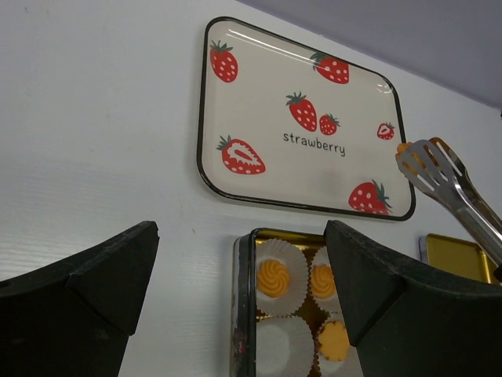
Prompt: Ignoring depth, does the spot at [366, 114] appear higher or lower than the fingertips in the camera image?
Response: Higher

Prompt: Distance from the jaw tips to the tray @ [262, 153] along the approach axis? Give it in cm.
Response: About 20.9 centimeters

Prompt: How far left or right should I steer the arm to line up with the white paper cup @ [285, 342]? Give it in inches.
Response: 1.6 inches to the right

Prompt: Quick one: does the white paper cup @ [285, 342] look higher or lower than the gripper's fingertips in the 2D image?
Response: Lower

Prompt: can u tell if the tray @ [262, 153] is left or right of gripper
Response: Right

